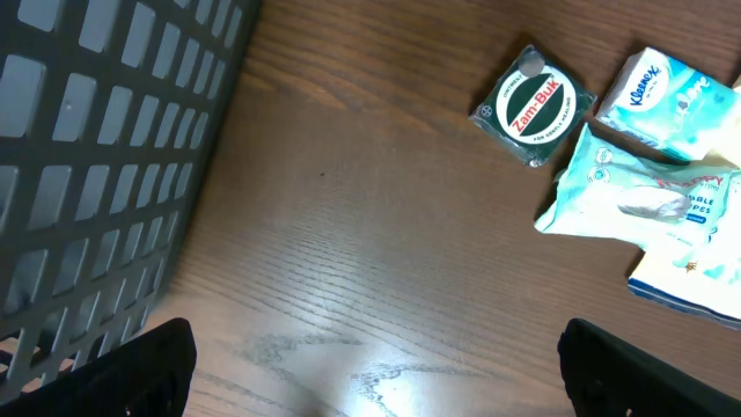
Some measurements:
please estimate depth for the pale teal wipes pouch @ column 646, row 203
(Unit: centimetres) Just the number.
25.6

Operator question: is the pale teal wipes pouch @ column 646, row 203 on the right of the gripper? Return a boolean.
true

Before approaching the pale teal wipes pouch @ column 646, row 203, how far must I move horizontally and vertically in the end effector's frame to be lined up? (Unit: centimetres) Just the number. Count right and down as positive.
[18.8, 3.7]

